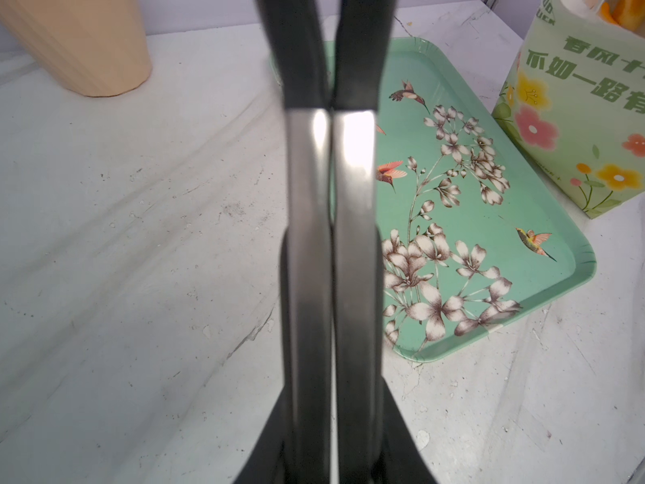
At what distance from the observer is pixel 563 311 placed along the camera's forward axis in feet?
1.000

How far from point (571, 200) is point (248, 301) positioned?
46.5cm

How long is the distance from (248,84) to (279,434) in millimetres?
422

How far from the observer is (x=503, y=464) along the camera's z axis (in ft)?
0.769

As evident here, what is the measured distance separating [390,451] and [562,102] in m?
0.422

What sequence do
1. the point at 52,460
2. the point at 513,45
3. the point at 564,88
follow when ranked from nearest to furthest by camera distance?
1. the point at 52,460
2. the point at 564,88
3. the point at 513,45

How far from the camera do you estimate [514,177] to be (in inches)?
14.93

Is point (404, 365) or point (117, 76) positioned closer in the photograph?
point (404, 365)

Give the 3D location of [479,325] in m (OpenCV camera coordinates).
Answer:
(0.164, 0.081, 0.277)

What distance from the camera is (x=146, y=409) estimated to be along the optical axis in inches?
8.83

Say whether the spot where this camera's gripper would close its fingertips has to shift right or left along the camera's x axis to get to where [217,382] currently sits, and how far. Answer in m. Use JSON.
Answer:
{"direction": "left", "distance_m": 0.092}

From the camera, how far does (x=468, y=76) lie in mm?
479

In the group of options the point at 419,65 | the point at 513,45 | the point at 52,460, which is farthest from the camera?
the point at 513,45

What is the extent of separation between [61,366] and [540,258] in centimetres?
49.6

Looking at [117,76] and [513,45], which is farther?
[513,45]

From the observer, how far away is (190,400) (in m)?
0.230

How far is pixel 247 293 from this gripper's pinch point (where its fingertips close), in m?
0.192

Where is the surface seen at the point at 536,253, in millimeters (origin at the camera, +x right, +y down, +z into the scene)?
(270, 13, 329)

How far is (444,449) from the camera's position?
0.234 m

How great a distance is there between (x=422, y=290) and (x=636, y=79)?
0.284m

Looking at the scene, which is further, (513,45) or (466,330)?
(513,45)

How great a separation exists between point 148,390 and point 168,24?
48.0 cm

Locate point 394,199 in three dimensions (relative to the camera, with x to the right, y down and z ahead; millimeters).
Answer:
(90, -49, 334)

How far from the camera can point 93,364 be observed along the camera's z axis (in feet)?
0.766

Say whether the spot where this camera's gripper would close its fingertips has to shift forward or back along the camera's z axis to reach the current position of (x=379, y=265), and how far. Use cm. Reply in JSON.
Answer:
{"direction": "back", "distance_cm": 3.6}

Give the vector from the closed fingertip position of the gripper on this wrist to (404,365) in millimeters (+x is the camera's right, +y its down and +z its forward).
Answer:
(75, 61, 165)

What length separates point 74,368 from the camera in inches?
9.09
